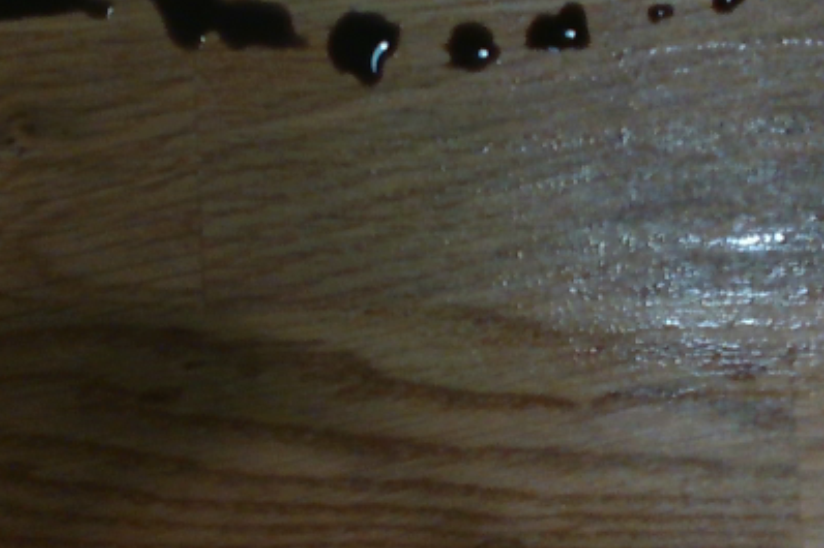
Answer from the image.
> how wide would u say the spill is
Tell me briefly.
I'd put it at 1.1 centimetres.
